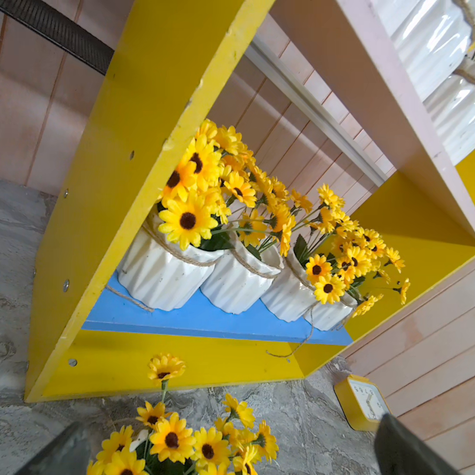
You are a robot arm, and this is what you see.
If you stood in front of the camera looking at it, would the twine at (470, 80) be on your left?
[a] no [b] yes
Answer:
b
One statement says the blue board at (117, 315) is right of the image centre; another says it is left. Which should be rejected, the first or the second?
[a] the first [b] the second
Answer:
a
